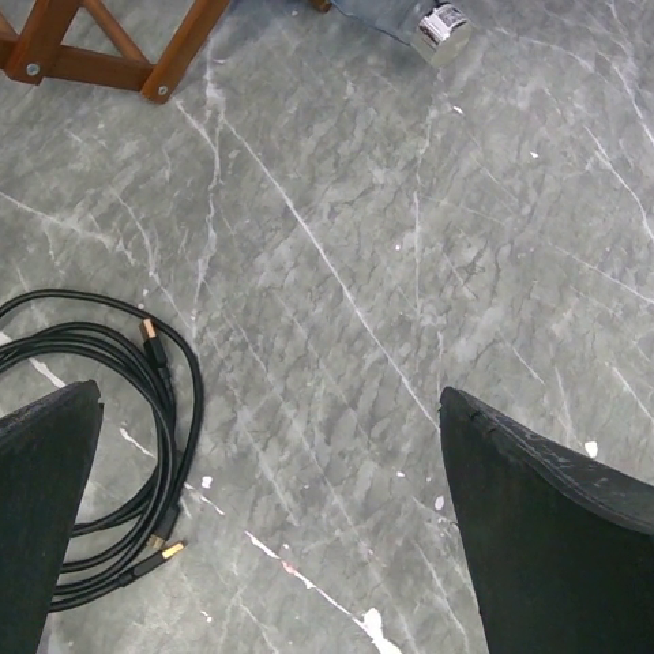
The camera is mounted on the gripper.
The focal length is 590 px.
Which vertical line of a 3x3 composition grid lies closer to the silver cap @ (444, 30): right or left? right
Is the silver cap @ (444, 30)'s pixel x-coordinate less than half the image width? no
